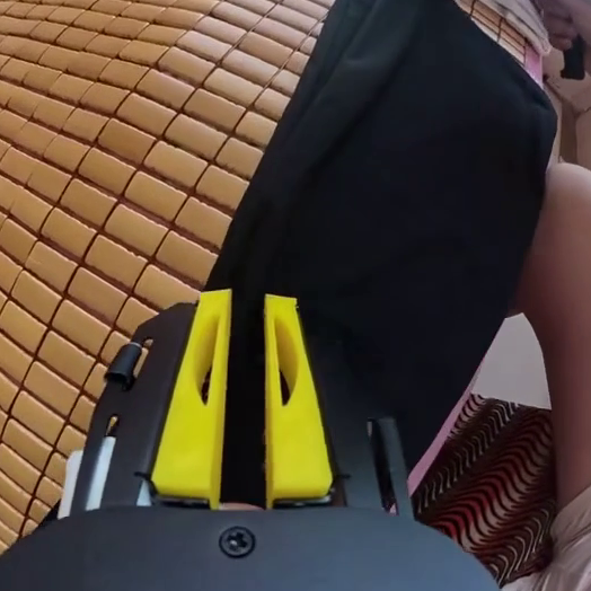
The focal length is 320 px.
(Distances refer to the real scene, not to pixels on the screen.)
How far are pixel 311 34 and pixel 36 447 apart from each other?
423 mm

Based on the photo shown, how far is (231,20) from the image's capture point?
0.729ft

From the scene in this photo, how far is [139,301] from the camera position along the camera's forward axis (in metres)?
0.200

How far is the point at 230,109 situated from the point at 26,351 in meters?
0.242

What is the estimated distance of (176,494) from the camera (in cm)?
5.7

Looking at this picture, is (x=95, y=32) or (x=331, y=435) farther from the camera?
(x=95, y=32)

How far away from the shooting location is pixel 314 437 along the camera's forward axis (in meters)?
0.073

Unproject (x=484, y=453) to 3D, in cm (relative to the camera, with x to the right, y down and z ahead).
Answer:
(31.9, 25.6, 44.3)

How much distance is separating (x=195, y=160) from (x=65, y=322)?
0.495ft

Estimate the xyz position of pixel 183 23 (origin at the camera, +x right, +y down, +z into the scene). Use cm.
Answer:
(-9.3, -25.0, 21.4)

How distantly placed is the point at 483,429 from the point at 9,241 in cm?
70.3

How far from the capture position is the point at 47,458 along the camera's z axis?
0.174m

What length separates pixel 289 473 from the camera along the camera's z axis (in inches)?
2.55

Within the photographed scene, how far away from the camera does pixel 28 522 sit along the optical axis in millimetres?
161

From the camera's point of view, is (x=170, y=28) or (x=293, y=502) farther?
(x=170, y=28)

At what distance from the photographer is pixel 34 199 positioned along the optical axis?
0.187 m

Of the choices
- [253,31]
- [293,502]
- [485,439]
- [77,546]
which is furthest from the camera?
[485,439]

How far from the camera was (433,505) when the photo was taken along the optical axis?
41.4 centimetres

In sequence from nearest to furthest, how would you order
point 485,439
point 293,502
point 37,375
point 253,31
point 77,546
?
point 77,546 → point 293,502 → point 37,375 → point 253,31 → point 485,439

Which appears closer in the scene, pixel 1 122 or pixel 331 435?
pixel 331 435

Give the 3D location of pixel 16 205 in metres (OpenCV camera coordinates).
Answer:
(-0.221, -0.073, 0.185)

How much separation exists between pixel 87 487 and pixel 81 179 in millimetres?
225

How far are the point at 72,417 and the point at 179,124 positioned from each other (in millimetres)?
233
